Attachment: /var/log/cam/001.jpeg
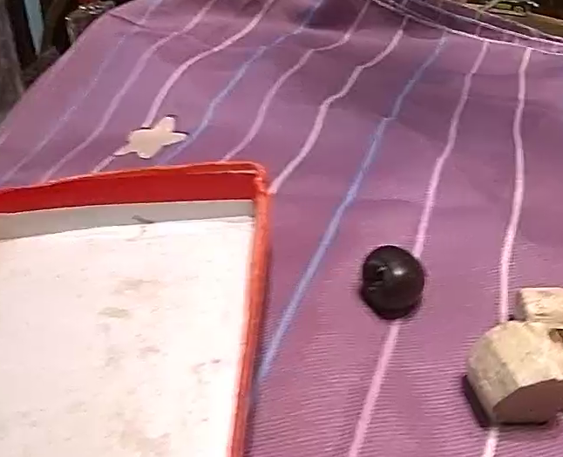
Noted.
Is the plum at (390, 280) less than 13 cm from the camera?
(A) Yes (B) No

B

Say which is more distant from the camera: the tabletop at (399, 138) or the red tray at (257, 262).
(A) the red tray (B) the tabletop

B

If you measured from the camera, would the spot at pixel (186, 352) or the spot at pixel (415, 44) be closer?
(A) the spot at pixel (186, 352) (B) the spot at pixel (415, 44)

A

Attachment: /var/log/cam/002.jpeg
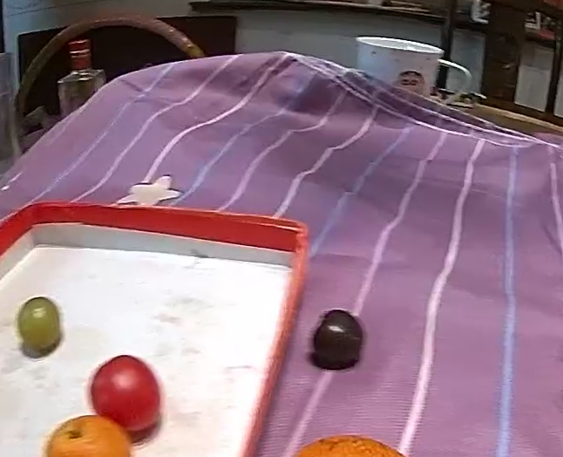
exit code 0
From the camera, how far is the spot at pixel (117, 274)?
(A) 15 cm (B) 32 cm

B

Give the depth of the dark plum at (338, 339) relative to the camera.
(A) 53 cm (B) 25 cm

B

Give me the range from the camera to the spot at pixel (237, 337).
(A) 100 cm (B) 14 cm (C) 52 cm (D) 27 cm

D

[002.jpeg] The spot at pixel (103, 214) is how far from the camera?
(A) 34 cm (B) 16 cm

A

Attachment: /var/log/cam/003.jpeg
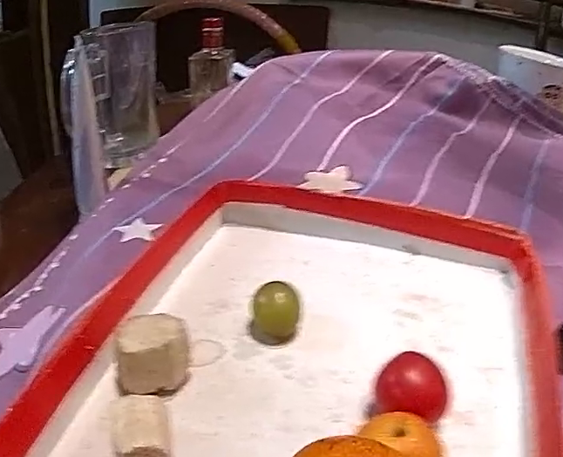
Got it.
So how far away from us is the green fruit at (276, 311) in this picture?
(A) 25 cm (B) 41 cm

A

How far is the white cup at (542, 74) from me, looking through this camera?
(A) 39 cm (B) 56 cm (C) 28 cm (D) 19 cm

B

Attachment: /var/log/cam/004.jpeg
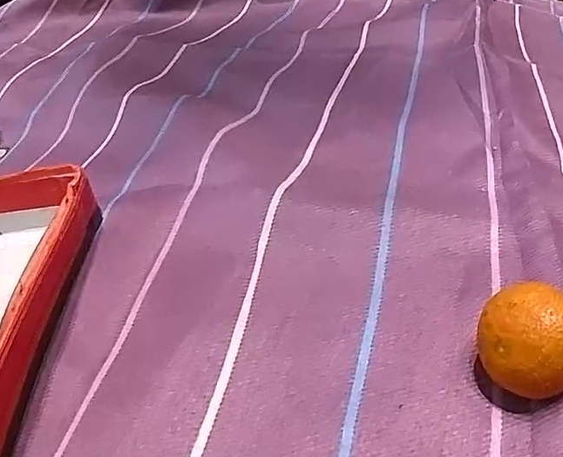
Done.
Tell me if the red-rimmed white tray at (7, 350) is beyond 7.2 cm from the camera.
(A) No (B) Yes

B

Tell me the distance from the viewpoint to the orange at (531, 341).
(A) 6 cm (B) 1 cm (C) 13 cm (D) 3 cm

C

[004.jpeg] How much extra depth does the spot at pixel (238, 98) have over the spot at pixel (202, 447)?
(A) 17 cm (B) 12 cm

A

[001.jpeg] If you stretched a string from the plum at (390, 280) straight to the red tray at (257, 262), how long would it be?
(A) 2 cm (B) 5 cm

B

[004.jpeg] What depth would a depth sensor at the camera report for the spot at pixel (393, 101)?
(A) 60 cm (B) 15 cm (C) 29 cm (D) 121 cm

C

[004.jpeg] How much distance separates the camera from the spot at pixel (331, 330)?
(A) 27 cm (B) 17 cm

B

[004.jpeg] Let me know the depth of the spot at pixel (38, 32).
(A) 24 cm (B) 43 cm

B

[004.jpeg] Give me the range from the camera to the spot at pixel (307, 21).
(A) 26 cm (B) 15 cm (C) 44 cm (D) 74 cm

C

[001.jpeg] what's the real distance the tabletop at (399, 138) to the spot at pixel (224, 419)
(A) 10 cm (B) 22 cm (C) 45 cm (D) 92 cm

B

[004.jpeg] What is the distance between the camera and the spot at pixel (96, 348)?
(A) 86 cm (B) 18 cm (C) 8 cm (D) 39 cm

B

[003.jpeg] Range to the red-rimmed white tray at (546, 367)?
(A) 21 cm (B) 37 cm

A

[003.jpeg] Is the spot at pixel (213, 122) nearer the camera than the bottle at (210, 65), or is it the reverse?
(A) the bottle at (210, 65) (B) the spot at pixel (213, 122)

B

